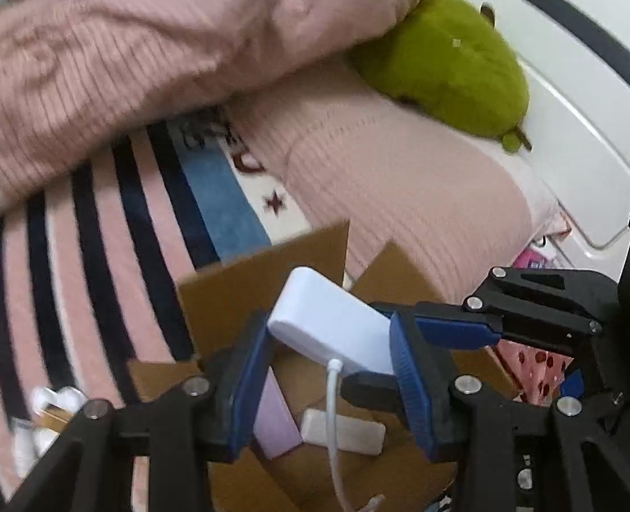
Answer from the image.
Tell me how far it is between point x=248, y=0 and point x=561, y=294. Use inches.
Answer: That's roughly 15.2 in.
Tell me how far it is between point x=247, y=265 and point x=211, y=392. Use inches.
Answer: That's roughly 5.6 in.
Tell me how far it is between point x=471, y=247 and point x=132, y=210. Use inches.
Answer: That's roughly 16.4 in.
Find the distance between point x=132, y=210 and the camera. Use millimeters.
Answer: Maybe 392 mm.
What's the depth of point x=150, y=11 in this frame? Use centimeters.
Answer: Close to 31.2 cm.
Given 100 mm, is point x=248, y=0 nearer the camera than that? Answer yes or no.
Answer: no
